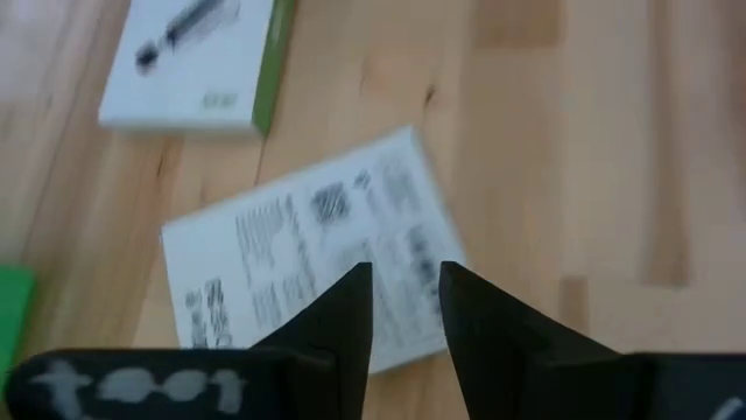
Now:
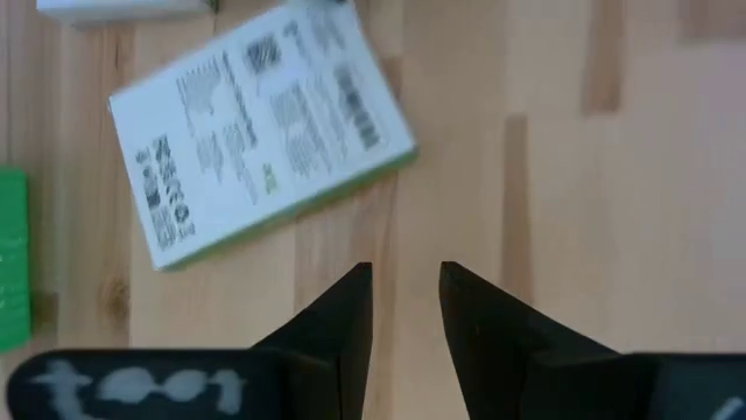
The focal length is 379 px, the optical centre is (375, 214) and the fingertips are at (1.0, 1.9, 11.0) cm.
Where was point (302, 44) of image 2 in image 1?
[373, 199]
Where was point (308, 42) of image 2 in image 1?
[380, 197]
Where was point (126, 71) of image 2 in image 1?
[167, 184]
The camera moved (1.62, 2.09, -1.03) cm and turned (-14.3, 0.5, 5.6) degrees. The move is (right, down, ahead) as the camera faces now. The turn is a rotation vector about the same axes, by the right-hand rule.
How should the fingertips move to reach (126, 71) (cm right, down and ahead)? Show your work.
Same point in image 1: (167, 184)
Lens distortion: small
Corrected for the turn = (167, 184) rotated by (14.3, -0.5, -5.6) degrees = (146, 107)
Parallax in y = 107 - 71 = 36 px
Pixels from centre = 107 - 214 = -107 px
Depth = (focal length * move down - pixels from centre * move ahead) / parallax = (379 * 2.09 - (-107) * (-1.03)) / 36 = (792.11 - 110.21) / 36 = 681.9 / 36 = 18.9 cm
Right of the camera ~ -12.6 cm
Down from the camera ~ -7.2 cm
From the fingertips = (right, down, depth) - fingertips = (-12.6, -7.2, 18.9) - (1.0, 1.9, 11.0) = (-13.6, -9.1, 7.9) cm
Between the fingers? no
